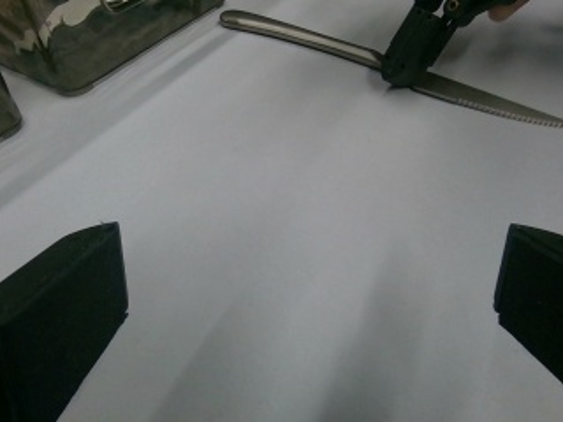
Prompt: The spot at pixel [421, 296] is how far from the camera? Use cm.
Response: 14.6

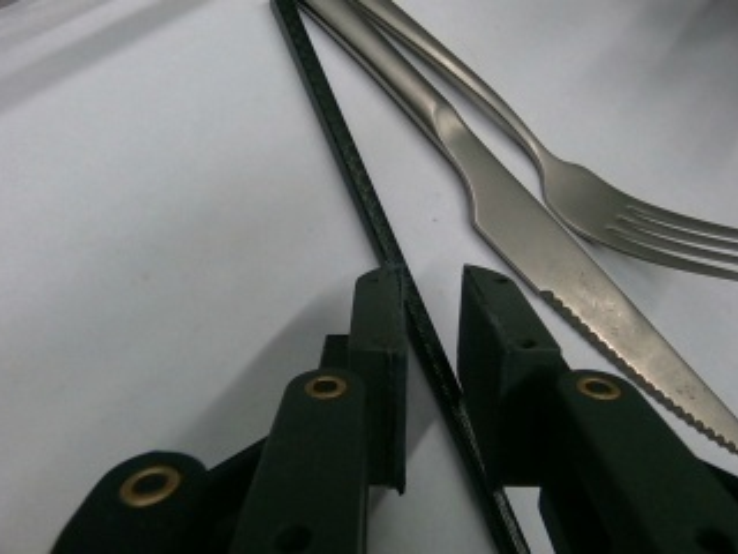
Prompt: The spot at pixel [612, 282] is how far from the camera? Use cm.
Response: 13.3

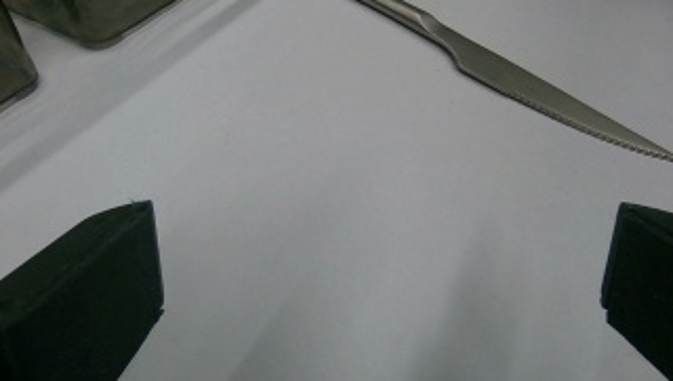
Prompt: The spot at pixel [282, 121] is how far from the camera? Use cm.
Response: 18.2

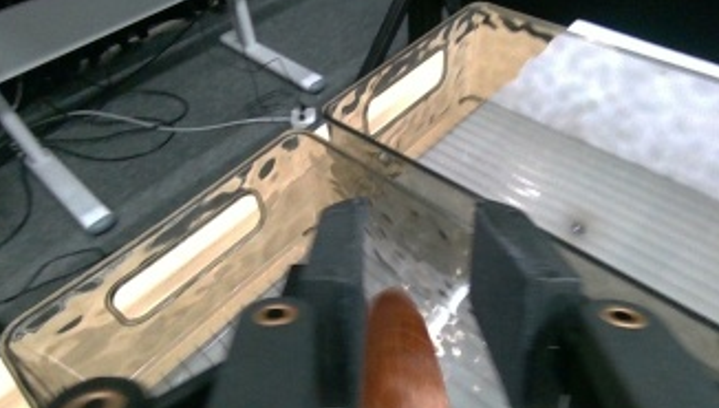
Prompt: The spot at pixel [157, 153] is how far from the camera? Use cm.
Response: 135.7

